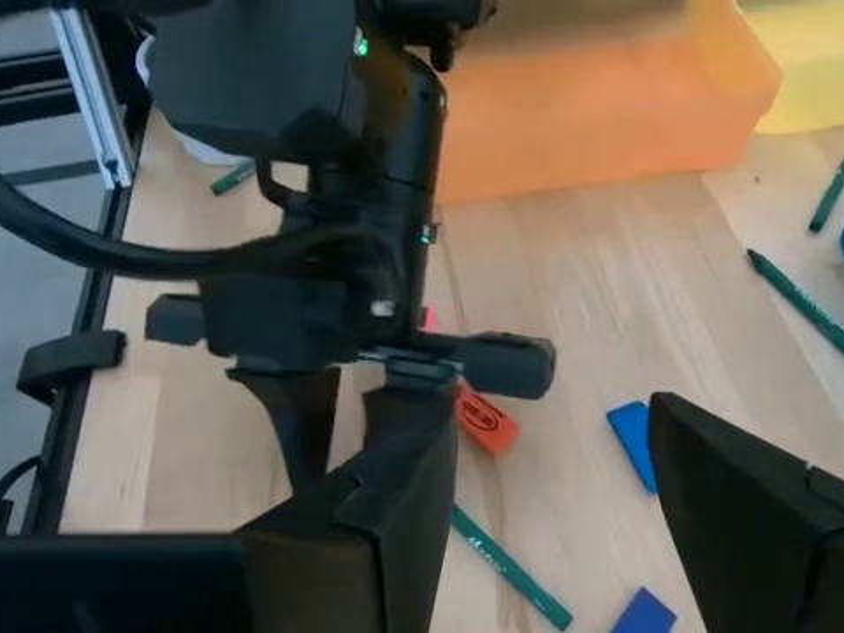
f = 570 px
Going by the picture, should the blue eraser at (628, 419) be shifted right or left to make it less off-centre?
left
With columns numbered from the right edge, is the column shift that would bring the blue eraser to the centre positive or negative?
positive
